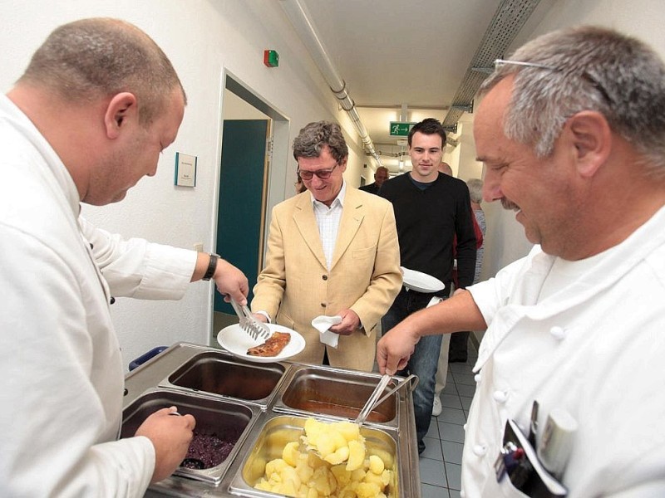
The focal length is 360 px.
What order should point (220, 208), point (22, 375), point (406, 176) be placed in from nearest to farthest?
point (22, 375) < point (406, 176) < point (220, 208)

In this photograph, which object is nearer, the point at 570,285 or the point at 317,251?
the point at 570,285

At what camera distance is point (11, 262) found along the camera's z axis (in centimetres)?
49

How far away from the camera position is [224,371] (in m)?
1.43

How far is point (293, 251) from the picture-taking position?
1.86 m

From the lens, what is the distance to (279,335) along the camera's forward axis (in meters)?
1.49

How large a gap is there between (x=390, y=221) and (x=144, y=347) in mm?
1596

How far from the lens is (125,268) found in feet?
3.95

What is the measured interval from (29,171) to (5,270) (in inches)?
6.6

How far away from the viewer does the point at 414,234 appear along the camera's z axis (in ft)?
8.82

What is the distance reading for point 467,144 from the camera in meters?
6.09

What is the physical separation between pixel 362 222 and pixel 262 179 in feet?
7.75

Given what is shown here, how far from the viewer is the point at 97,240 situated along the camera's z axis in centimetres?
114

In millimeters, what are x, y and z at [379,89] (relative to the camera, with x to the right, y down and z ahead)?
(823, -2805, 6258)

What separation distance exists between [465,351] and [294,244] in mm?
3238

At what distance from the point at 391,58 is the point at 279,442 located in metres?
5.07

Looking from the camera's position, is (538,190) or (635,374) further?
(538,190)

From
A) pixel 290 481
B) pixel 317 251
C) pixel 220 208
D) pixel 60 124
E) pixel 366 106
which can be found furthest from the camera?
pixel 366 106

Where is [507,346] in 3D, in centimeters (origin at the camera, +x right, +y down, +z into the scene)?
(40, 23, 83)

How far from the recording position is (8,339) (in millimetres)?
479

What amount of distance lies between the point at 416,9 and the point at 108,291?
404cm

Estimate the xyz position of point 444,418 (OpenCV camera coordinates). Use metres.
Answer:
(0.96, 1.45, 3.05)

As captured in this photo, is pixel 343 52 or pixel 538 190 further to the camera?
pixel 343 52
